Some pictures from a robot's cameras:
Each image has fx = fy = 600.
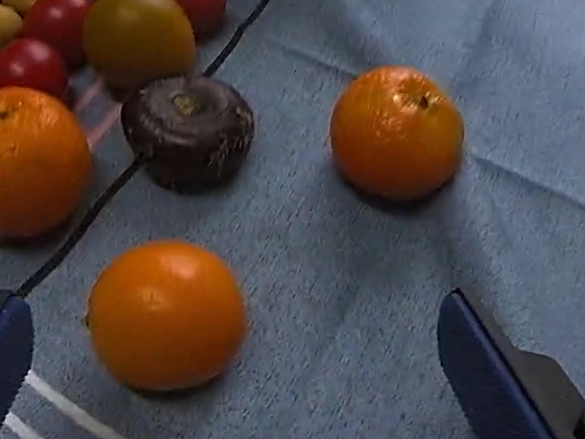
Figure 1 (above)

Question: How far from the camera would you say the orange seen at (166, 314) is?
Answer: Roughly 5.2 inches.

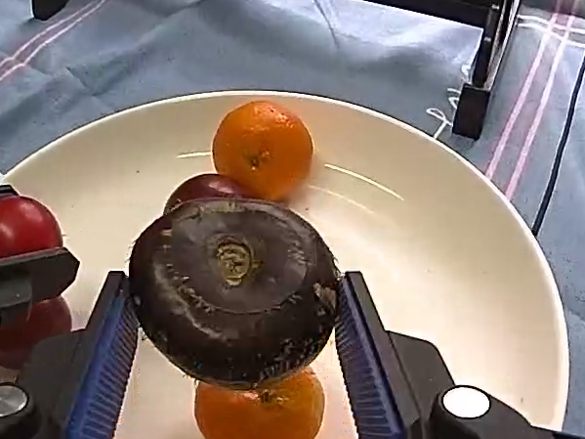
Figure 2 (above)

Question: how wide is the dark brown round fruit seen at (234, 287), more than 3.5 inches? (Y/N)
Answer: N.

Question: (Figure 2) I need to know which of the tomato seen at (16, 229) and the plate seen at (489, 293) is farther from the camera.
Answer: The plate.

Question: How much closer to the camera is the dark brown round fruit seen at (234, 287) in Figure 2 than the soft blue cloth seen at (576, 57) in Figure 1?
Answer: 5.0 inches.

